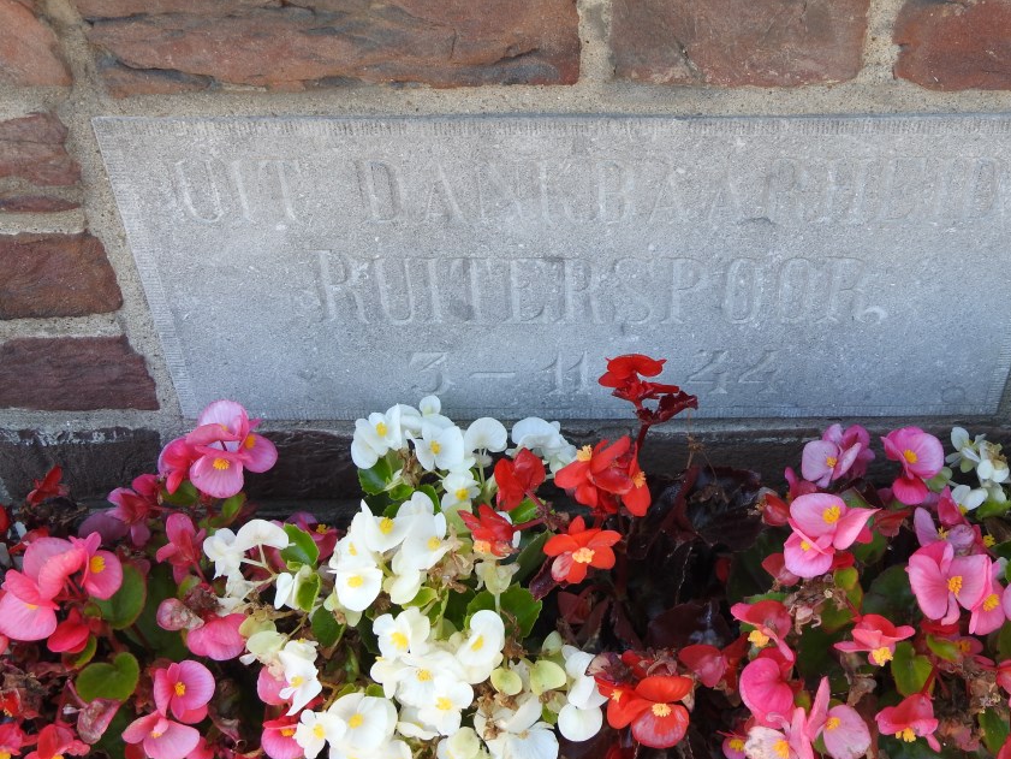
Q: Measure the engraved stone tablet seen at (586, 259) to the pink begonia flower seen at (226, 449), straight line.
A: Looks like 16.9 cm.
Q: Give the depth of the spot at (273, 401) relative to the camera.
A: 57.4 cm from the camera.
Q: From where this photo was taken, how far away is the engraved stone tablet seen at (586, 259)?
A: It's about 53.2 cm away.
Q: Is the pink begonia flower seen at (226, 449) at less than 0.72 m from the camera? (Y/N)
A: Y
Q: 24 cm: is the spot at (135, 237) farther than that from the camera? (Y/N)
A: Y
